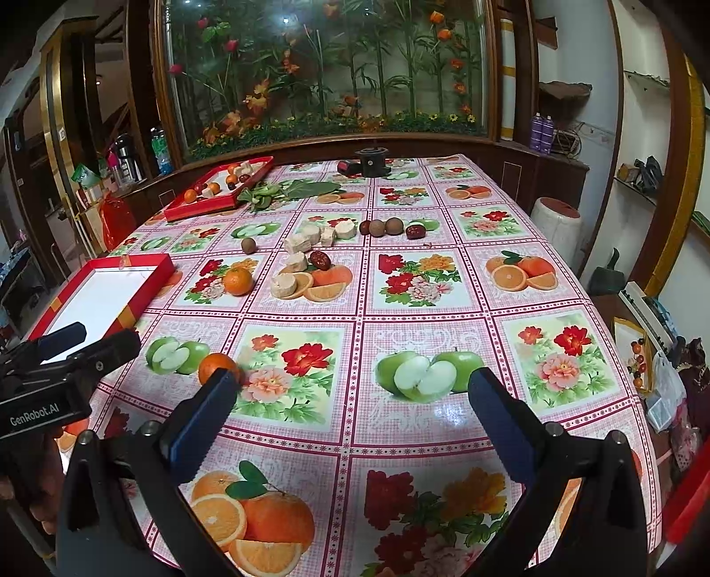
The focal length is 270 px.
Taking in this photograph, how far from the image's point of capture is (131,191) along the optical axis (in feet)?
3.800

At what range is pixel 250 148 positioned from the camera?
1.230 metres

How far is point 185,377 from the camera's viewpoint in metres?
0.209

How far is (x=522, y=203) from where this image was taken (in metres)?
1.219

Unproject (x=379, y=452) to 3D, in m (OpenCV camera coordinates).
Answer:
(0.018, 0.104, 0.156)

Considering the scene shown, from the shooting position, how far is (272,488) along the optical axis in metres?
0.139

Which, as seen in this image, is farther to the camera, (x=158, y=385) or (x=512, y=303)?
(x=512, y=303)

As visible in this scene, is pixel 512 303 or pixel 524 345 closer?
pixel 524 345

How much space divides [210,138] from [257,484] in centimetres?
164.3

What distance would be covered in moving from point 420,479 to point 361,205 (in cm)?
41.0

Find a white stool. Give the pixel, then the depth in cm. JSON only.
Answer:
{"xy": [557, 227], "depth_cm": 93.2}

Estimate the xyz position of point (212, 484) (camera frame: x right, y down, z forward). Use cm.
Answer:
(-9.6, 13.2, 13.6)

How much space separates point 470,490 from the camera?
125mm

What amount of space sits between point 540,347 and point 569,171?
1.488m

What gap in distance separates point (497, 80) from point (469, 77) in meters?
0.156

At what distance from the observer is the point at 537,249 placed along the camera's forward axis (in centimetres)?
29.2

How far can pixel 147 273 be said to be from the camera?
1.133ft
